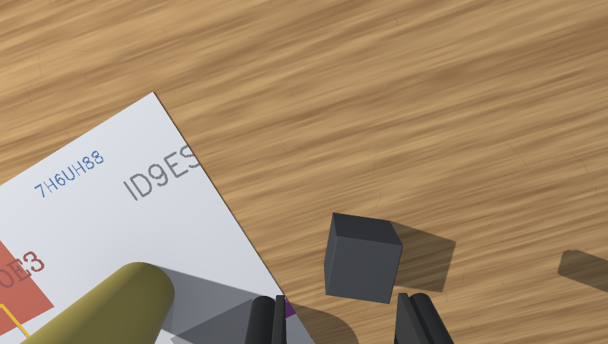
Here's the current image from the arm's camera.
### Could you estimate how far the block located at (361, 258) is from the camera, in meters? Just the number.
0.207

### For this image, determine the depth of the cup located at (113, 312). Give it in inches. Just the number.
7.7

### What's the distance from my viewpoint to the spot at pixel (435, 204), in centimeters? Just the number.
23.9

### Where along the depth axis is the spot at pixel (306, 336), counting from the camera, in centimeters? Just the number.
26.6

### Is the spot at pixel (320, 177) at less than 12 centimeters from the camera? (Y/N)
N

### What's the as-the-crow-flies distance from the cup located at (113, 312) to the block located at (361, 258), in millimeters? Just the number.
142

